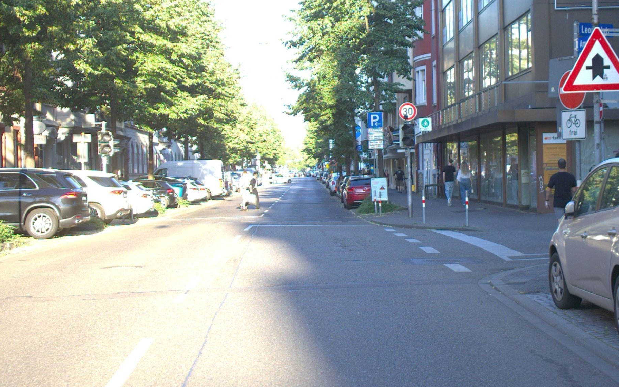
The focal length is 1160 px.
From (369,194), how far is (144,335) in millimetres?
41197

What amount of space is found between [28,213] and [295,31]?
19.2 metres

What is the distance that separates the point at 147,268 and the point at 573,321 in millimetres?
8405

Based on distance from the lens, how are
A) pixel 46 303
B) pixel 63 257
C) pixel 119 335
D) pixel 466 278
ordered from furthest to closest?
pixel 63 257, pixel 466 278, pixel 46 303, pixel 119 335

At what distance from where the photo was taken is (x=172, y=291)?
48.7 feet

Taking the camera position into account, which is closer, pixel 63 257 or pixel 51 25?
pixel 63 257

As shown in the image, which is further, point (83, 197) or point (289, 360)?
point (83, 197)

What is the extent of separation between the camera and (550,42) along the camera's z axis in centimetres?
3460

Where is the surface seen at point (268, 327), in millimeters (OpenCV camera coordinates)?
(-400, 1300, 11405)

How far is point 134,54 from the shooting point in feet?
155

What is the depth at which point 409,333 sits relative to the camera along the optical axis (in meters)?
10.9

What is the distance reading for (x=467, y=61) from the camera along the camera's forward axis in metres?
52.7

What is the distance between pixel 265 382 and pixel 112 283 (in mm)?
7960

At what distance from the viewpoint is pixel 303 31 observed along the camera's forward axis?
1809 inches

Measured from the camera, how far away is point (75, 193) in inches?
1150

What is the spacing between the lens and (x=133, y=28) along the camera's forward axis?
4809 centimetres

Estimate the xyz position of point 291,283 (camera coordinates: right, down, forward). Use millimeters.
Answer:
(-241, 1204, 15616)

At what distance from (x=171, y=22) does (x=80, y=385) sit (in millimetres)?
39873

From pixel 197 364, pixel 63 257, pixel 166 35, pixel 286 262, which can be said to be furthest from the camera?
pixel 166 35

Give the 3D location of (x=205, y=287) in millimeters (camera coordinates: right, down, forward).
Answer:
(-1368, 1216, 15187)

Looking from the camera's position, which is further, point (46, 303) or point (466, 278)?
point (466, 278)

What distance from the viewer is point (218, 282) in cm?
1572

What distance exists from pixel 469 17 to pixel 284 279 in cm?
3840
